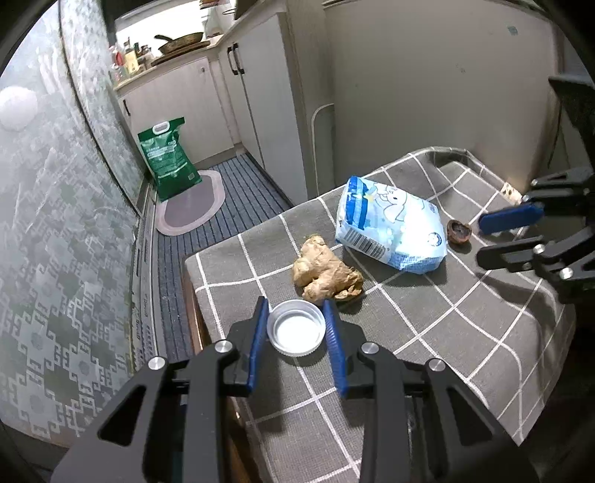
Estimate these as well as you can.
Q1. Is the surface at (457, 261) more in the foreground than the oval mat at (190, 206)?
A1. Yes

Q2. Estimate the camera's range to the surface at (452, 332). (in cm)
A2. Its depth is about 10.1cm.

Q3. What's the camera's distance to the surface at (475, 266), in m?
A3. The surface at (475, 266) sits about 0.127m away.

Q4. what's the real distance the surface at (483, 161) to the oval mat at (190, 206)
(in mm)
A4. About 1132mm, straight-line.

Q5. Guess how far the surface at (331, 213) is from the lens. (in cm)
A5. The camera is 16.2cm from the surface at (331, 213).

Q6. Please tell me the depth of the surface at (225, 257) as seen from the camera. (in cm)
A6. It's roughly 14.9cm from the lens.

